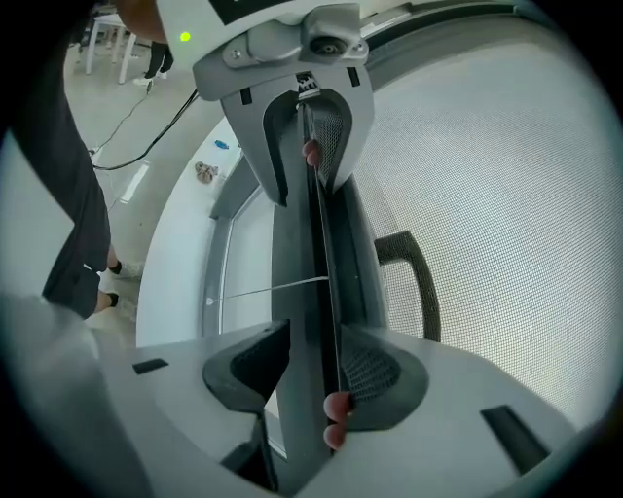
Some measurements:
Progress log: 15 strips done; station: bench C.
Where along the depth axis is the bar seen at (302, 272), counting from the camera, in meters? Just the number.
0.136

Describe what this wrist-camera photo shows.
Pale gripper parts with dark, textured pads sit around a thin dark strip, with pinkish fingertips showing along it. Beyond them are a white surface with a grey frame and a large, pale, finely textured area. A person's legs and some cables are visible on the left.

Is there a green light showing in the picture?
Yes, a small green light is glowing near the top.

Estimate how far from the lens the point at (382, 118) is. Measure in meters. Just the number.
0.217

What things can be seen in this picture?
Gripper parts, fingertips, a dark strip, a grey frame, a white surface, a dark curved handle, cables, a person's legs

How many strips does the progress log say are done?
15 strips

